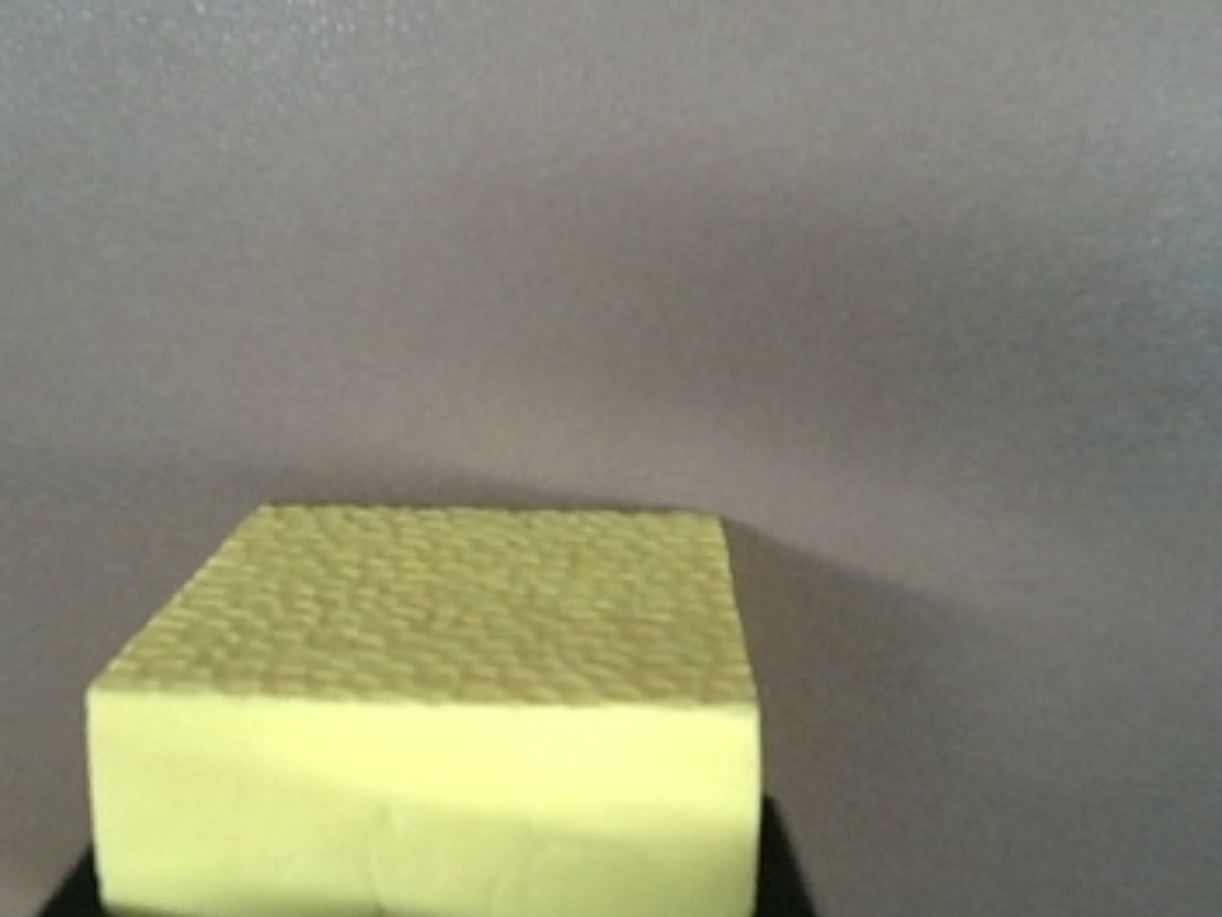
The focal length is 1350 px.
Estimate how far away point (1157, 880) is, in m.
0.18
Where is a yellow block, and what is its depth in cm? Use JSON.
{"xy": [428, 779], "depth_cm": 12.1}
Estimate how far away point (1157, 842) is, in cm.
17.5
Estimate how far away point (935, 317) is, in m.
0.16
